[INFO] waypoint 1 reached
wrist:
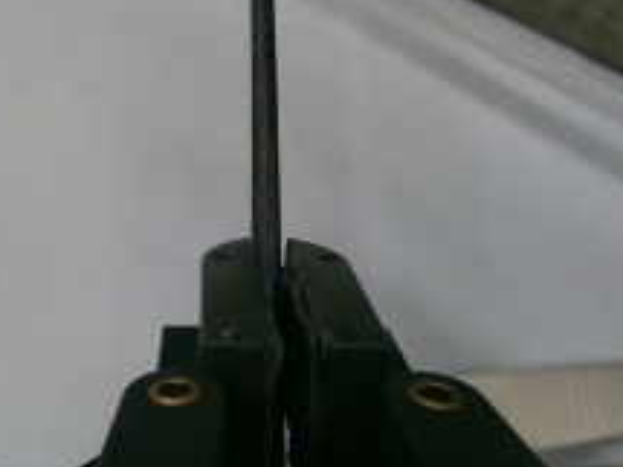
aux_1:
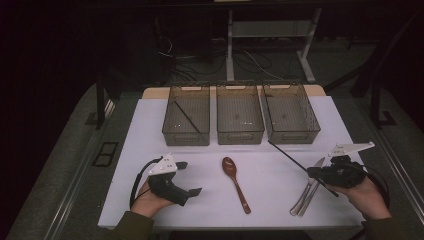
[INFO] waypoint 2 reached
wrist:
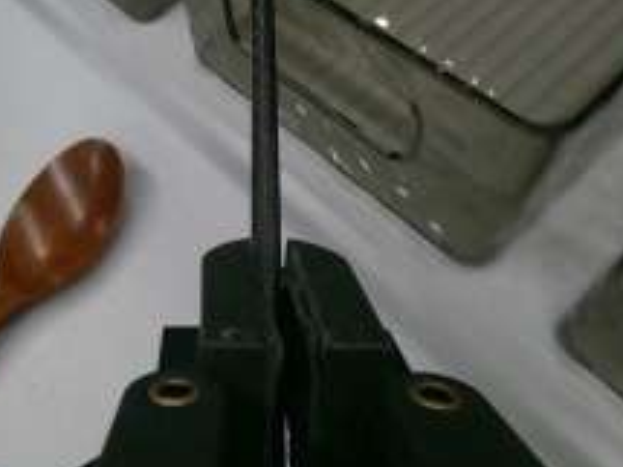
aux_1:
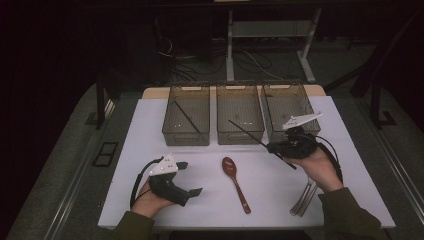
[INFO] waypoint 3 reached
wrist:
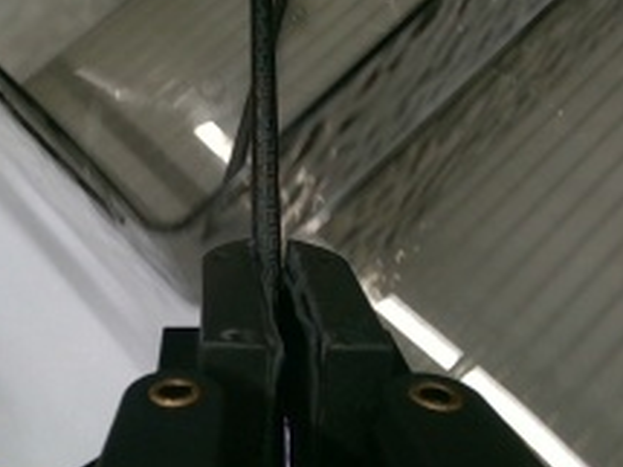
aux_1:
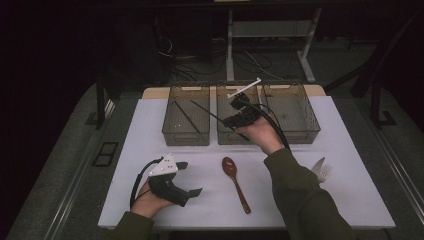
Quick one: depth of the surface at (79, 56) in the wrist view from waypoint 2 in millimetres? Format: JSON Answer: {"answer_mm": 275}
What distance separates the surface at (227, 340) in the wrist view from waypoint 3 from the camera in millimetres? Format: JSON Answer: {"answer_mm": 75}
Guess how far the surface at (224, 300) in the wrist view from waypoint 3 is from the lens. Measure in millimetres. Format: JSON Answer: {"answer_mm": 85}
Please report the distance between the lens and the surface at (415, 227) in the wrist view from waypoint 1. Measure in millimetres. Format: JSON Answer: {"answer_mm": 182}
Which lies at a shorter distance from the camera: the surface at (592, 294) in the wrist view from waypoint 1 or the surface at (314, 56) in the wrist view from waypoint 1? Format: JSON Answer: {"answer": "surface at (592, 294) in the wrist view from waypoint 1"}
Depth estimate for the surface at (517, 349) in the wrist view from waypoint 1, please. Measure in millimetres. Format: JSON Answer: {"answer_mm": 168}
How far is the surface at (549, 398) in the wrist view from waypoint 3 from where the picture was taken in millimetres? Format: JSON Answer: {"answer_mm": 227}
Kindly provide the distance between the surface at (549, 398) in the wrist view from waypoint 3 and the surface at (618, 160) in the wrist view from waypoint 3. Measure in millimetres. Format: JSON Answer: {"answer_mm": 99}
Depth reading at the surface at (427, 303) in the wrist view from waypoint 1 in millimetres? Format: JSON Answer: {"answer_mm": 173}
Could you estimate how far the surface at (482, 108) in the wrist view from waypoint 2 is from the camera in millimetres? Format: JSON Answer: {"answer_mm": 165}
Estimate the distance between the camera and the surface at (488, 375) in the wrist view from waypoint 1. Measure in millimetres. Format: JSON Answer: {"answer_mm": 163}
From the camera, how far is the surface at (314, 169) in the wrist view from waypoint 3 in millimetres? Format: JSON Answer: {"answer_mm": 204}
